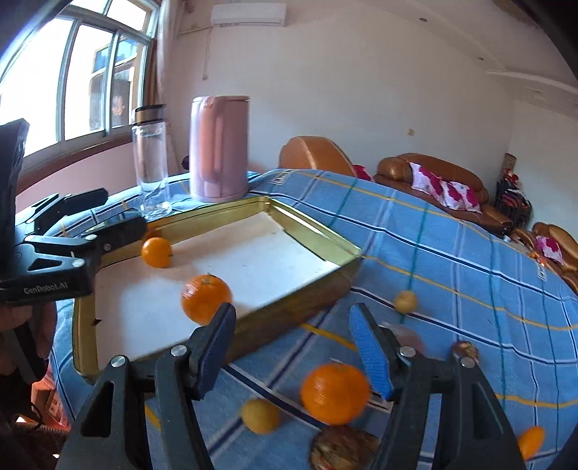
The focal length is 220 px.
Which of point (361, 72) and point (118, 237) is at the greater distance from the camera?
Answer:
Point (361, 72)
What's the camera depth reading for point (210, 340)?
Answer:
0.08 m
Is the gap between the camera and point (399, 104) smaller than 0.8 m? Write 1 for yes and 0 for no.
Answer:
0
